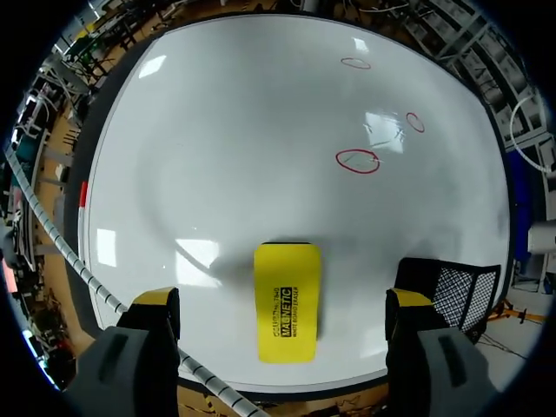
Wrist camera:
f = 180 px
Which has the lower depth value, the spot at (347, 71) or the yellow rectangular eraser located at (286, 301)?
The yellow rectangular eraser located at (286, 301).
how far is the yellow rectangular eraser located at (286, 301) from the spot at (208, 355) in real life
12.2 cm.
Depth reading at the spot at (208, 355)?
14.2 cm.
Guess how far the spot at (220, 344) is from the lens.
14.4 cm.
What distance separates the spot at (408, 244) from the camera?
16.0 cm.
